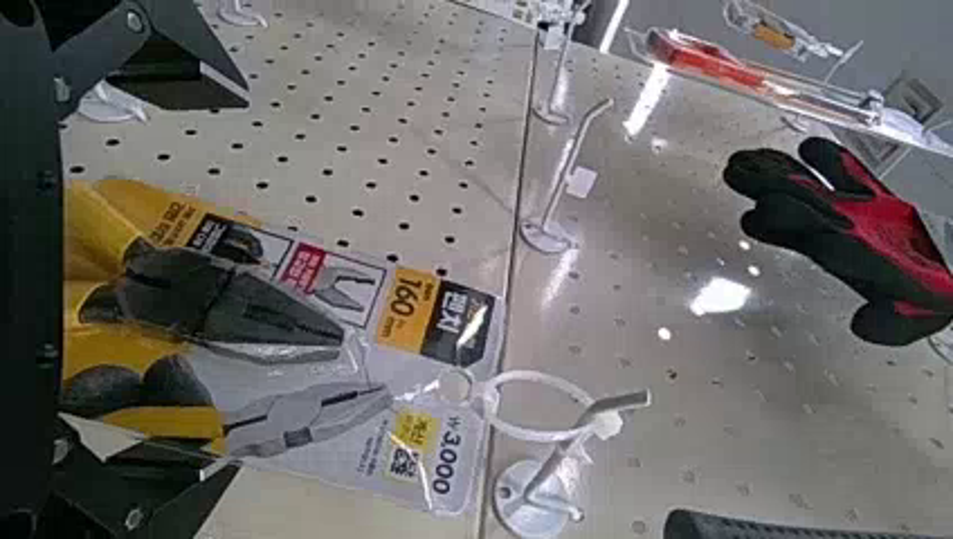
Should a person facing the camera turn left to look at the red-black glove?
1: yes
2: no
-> 1: yes
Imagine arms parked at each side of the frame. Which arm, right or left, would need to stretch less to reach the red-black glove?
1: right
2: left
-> 1: right
